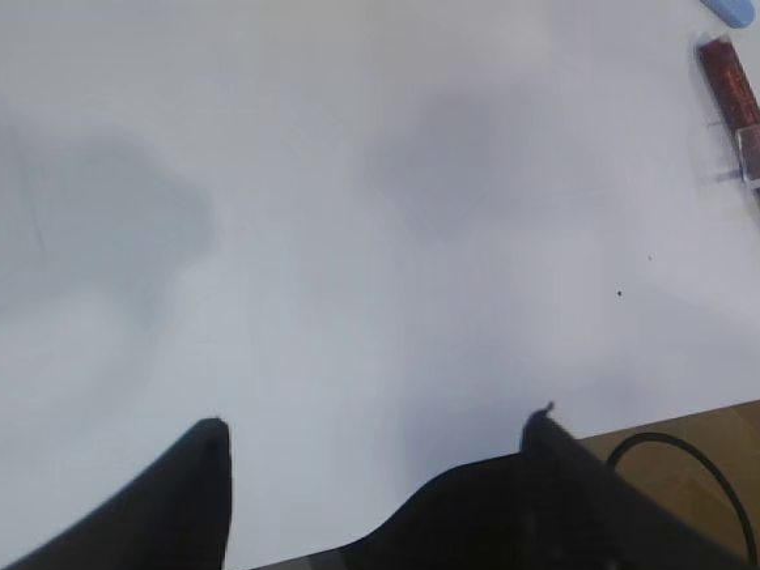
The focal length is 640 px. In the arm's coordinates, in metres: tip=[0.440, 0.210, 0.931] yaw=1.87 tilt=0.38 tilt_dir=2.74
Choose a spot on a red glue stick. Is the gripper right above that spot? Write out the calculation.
Red glue stick: at (743, 110)
Going straight down, the gripper lands at: (274, 332)
Offset right in the image ≈ 0.230 m
Offset up in the image ≈ 0.107 m
Image right, in the arm's axes = (cos(yaw), sin(yaw)) = (cos(1.87), sin(1.87)) = (-0.295, 0.956)
Image up, in the arm's axes = (-sin(yaw), cos(yaw)) = (-0.956, -0.295)
Move = offset right × image right + offset up × image up = 0.230 × (-0.295, 0.956) + 0.107 × (-0.956, -0.295) = (-0.170, 0.188) m
Target = tip + move = (0.440, 0.210) + (-0.170, 0.188) = (0.270, 0.398) m
Distance to move = √((-0.170)² + 0.188²) = 0.253 m
Lined up (within 0.02 m)? 0.253 ≥ 0.02, so no
